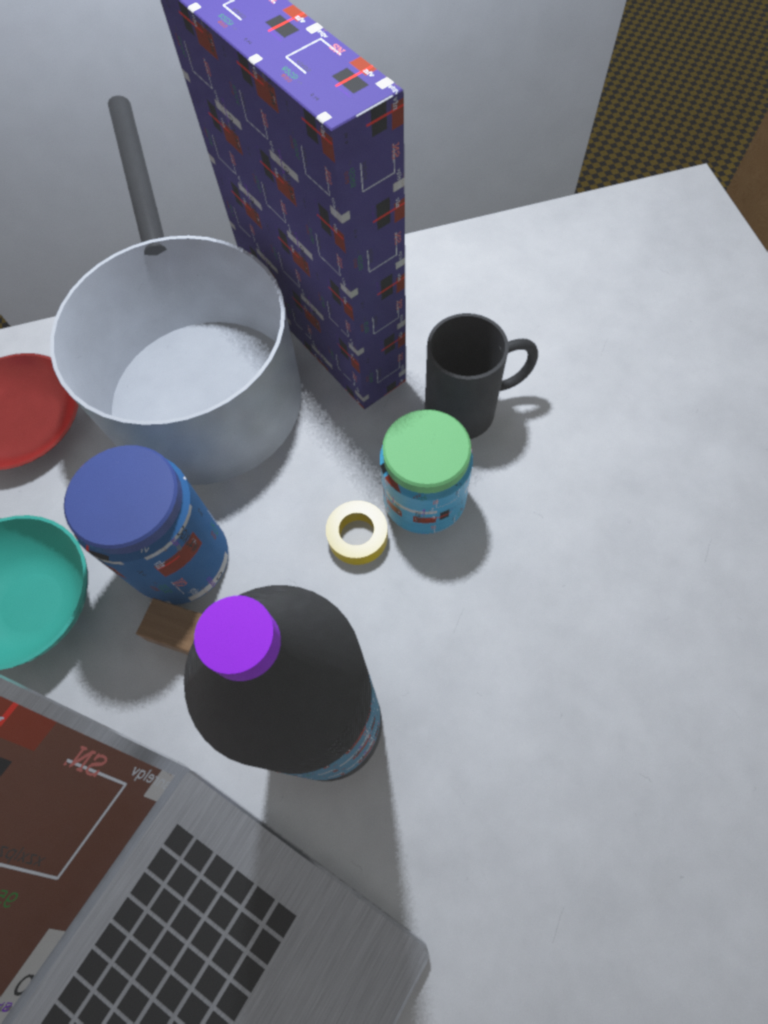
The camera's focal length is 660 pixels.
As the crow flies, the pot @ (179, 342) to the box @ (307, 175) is 30 cm.
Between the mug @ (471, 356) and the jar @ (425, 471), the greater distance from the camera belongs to the mug.
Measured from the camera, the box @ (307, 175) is 44 cm away.
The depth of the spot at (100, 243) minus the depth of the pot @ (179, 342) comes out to 28 cm.
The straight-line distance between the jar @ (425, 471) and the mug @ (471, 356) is 16 cm.
